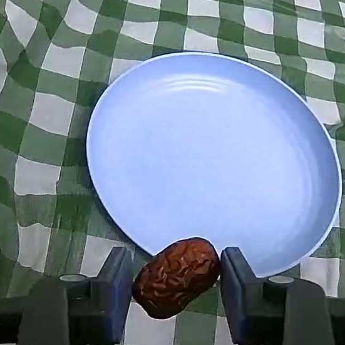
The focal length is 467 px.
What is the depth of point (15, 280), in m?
0.26
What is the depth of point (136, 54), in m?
0.41
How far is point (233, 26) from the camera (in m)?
0.47
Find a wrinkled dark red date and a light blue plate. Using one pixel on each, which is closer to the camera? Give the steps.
Wrinkled dark red date: pixel (176, 277), depth ≈ 14.0 cm
Light blue plate: pixel (211, 159), depth ≈ 36.7 cm
Comparison: 14.0 < 36.7
Answer: wrinkled dark red date
